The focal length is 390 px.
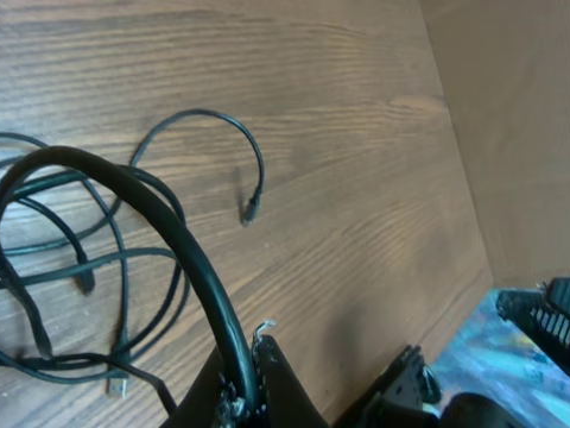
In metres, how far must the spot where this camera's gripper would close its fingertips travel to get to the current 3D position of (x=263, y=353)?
0.017

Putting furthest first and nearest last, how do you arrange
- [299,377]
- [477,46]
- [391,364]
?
1. [477,46]
2. [391,364]
3. [299,377]

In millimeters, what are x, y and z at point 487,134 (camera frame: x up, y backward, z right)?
(163, -829, 415)

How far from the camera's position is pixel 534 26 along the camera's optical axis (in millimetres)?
741

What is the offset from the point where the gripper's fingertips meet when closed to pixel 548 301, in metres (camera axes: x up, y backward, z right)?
(-0.016, -0.135, 0.158)

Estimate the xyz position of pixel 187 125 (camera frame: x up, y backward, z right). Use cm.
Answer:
(8.6, -36.9, -9.6)

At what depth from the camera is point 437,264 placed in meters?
0.705

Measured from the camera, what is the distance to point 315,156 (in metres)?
0.504

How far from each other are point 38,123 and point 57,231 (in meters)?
0.082

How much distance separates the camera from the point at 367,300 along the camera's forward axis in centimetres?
53.8

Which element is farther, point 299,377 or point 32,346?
point 299,377

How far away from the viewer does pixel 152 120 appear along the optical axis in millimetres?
343

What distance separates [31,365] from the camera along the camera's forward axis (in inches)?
9.70

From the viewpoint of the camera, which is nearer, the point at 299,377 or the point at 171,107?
the point at 171,107

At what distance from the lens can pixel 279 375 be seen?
7.0 centimetres

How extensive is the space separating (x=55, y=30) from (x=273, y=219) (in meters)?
0.269

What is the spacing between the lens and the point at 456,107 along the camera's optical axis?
0.853 metres

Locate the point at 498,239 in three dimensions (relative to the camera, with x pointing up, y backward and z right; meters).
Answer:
(-0.055, -0.865, 0.455)

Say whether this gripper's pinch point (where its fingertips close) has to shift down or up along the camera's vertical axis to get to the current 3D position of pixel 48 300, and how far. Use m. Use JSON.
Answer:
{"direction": "down", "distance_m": 0.027}

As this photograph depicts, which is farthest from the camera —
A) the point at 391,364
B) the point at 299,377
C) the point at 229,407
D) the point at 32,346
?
the point at 391,364

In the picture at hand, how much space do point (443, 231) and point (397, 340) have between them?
26.0 centimetres

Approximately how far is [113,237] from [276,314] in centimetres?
19.3

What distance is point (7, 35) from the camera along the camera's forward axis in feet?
0.874

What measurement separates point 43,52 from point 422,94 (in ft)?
2.216

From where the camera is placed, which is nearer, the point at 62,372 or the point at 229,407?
the point at 229,407

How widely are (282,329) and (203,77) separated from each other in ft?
0.913

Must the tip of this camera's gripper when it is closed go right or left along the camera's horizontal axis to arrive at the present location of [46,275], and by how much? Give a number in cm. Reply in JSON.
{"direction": "left", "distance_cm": 16.1}
